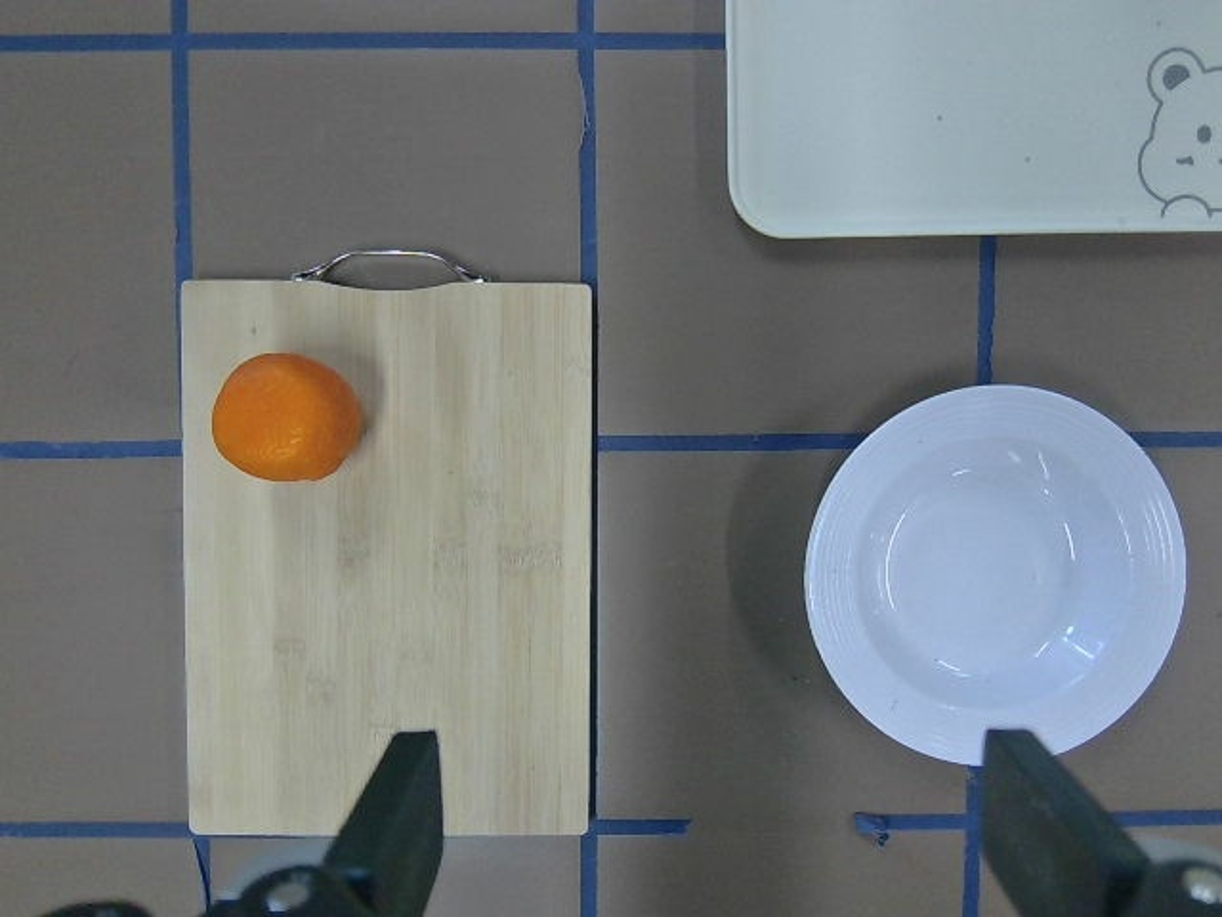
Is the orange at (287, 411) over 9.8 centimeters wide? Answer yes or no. No
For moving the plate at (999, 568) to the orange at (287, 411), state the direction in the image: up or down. Up
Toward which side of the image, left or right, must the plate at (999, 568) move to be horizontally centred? Left
